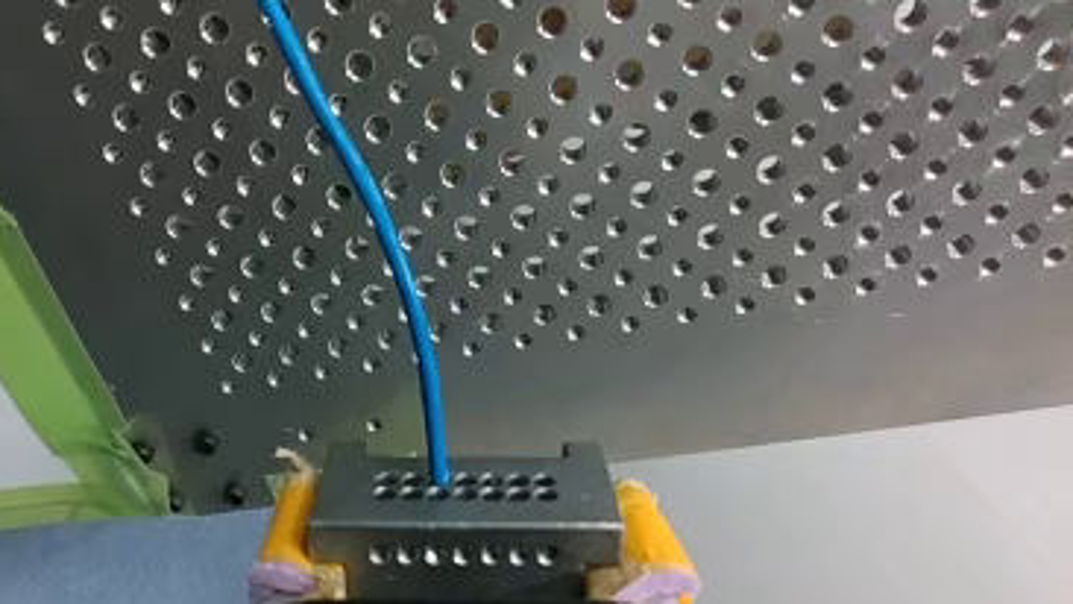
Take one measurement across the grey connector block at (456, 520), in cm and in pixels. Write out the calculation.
Actual size ≈ 3.9 cm
Edges: (312, 520), (620, 520)
Apparent size = 620 - 312 = 308 px
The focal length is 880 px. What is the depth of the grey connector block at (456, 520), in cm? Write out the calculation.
Distance from the camera = focal length · actual size / apparent size = 880 · 3.9 / 308 = 11.1 cm
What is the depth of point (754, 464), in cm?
35.9
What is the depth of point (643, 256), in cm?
30.4
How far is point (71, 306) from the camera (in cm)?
33.4
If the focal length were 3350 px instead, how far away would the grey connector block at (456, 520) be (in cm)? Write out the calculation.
Distance from the camera = focal length · actual size / apparent size = 3350 · 3.9 / 308 = 42.4 cm
